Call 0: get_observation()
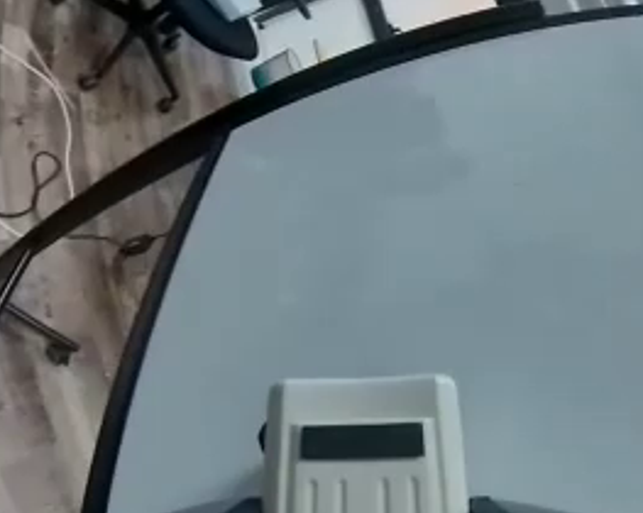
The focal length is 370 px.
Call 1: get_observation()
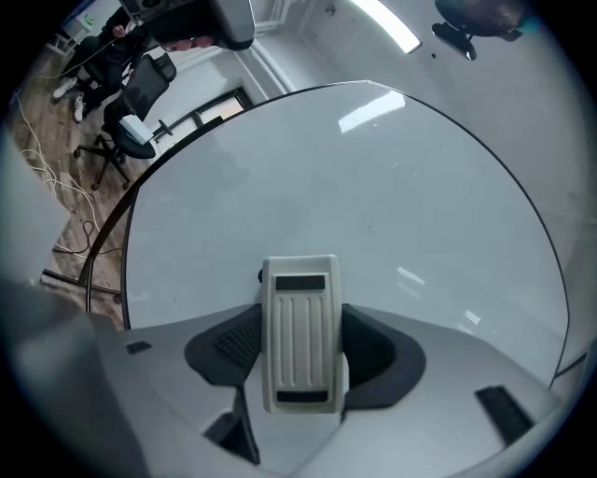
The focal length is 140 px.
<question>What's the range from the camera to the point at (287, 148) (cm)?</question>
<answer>19.3 cm</answer>
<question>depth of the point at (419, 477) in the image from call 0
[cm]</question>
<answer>7.7 cm</answer>
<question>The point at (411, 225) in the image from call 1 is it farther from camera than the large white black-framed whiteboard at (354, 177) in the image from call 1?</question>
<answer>no</answer>
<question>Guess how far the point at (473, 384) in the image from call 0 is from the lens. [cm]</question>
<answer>12.9 cm</answer>
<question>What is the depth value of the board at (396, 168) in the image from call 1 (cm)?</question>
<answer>15.1 cm</answer>
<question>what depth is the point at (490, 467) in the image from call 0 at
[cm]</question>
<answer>10.7 cm</answer>
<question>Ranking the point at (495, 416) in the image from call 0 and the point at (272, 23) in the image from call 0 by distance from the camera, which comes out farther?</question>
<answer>the point at (272, 23) in the image from call 0</answer>
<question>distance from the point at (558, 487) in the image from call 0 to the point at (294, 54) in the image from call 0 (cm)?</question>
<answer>244.1 cm</answer>
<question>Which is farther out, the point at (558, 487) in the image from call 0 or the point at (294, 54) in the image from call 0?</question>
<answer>the point at (294, 54) in the image from call 0</answer>
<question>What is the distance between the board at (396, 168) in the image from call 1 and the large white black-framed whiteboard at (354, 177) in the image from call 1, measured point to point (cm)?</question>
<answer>6.4 cm</answer>
